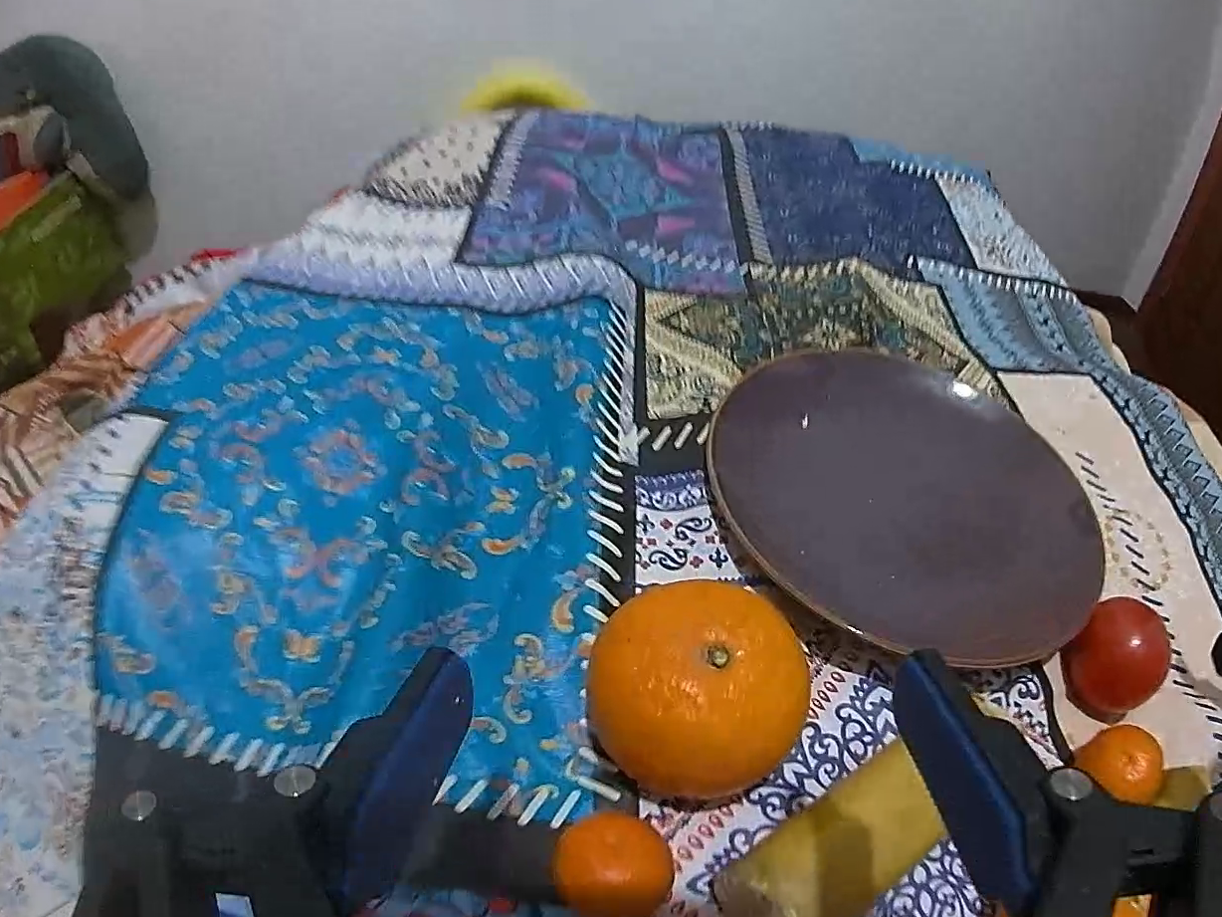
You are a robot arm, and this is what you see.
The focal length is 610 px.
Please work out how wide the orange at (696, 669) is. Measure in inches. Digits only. 2.5
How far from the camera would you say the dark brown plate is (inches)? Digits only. 10.6
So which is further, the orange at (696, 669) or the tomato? tomato
